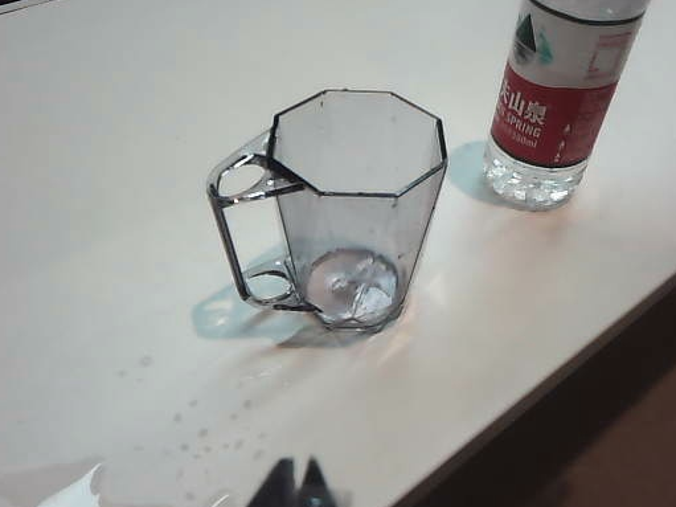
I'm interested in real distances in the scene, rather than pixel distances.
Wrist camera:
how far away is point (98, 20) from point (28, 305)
Around 31.6 centimeters, point to point.
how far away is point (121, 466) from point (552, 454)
Around 80.1 centimeters, point to point.
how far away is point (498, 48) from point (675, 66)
Around 14.7 centimeters, point to point.
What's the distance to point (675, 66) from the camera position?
I'd say 49.3 centimeters.
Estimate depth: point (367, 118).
It's 28.2 centimeters away.
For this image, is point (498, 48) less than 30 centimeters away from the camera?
No
